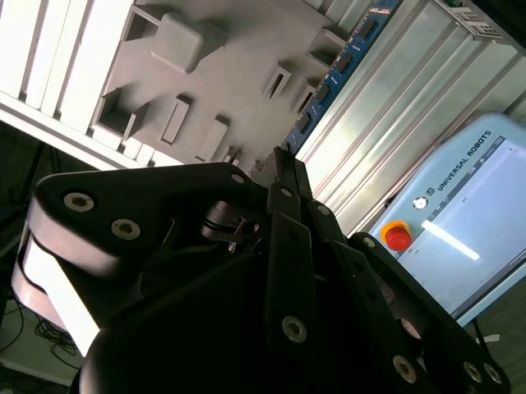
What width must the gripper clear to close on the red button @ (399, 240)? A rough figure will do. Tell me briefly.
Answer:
Width-wise, the red button @ (399, 240) comes in at 3 cm.
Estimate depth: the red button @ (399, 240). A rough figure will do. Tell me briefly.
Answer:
The red button @ (399, 240) appears at a camera distance of 39 cm.
